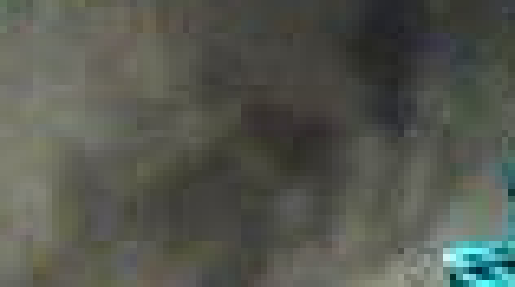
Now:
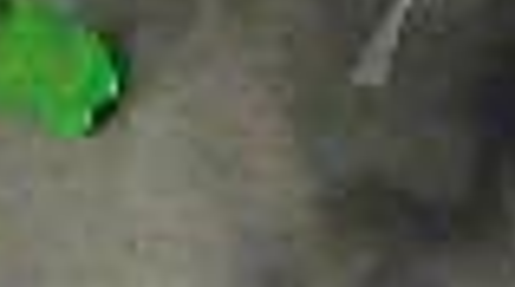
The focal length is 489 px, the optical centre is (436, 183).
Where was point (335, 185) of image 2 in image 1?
[216, 46]
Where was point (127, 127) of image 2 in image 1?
out of view
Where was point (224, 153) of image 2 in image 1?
[122, 12]
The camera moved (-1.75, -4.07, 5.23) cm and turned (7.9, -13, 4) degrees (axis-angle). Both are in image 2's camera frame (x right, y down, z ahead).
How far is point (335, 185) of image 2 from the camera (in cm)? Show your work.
In image 1: (216, 46)
Lens distortion: too large to triangulate
Estimated depth ≈ 27.3 cm
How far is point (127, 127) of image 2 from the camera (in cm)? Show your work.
In image 1: out of view, so can't triangulate
Estimated depth ≈ 29.1 cm
